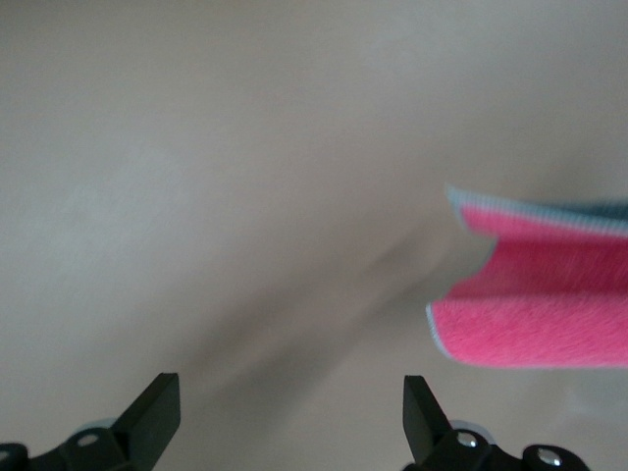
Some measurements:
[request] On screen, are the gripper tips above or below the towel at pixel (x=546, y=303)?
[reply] below
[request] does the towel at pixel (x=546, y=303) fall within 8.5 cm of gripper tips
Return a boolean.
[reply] false
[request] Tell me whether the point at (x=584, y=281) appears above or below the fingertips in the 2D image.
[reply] above
